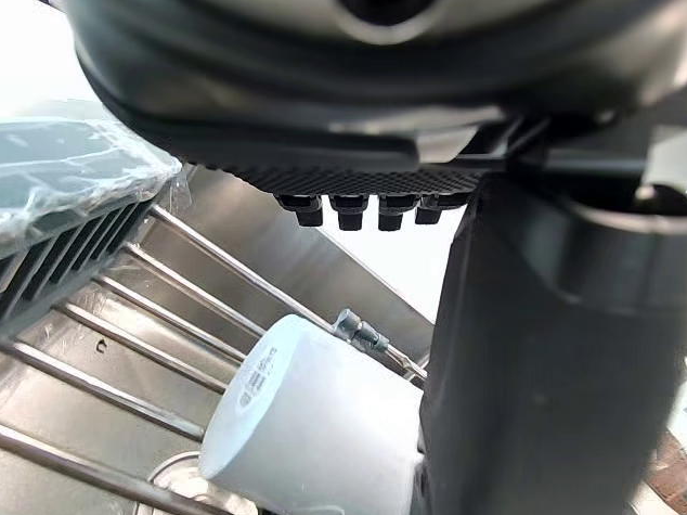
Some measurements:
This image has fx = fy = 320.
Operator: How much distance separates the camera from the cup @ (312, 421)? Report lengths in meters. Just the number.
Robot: 0.11
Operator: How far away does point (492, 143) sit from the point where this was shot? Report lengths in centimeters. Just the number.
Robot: 5
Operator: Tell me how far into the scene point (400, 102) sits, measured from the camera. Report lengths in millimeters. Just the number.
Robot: 43
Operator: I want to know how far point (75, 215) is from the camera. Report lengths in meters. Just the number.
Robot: 0.12
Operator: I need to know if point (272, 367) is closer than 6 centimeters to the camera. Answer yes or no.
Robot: No
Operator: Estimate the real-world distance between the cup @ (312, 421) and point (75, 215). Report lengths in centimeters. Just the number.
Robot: 11
